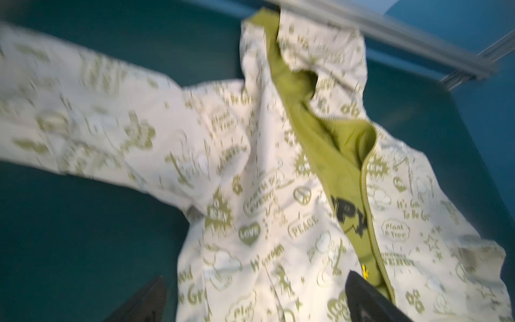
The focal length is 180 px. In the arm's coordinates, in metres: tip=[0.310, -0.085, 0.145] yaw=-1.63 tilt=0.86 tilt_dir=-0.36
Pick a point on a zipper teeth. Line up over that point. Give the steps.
Zipper teeth: pixel (335, 119)
Where the gripper would land: (216, 264)
Gap right in the image ≈ 0.190 m
Gap up in the image ≈ 0.212 m
Image right, in the arm's axes = (cos(yaw), sin(yaw)) = (cos(-1.63), sin(-1.63)) = (-0.059, -0.998)
Image up, in the arm's axes = (-sin(yaw), cos(yaw)) = (0.998, -0.059)
Move = gap right * image right + gap up * image up = 0.190 * (-0.059, -0.998) + 0.212 * (0.998, -0.059) = (0.200, -0.202) m
Goal = tip + move = (0.310, -0.085) + (0.200, -0.202) = (0.510, -0.287) m
Length of the move = sqrt(0.200^2 + (-0.202)^2) = 0.284 m
Already lined up (within 0.02 m)? 0.284 >= 0.02, so no
